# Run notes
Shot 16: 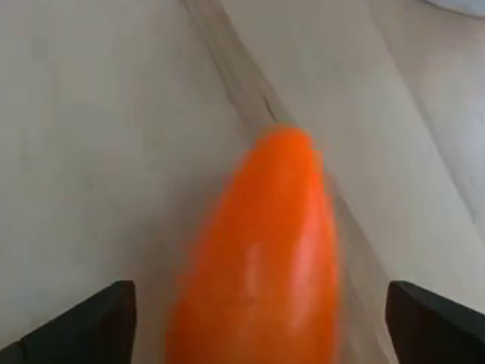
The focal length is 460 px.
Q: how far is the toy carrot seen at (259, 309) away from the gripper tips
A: 15 mm
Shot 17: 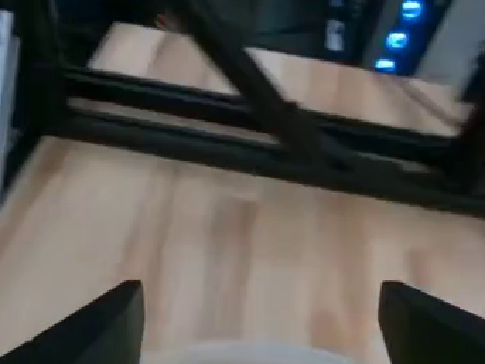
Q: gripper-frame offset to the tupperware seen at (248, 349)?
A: left 2 mm; down 88 mm; forward 104 mm
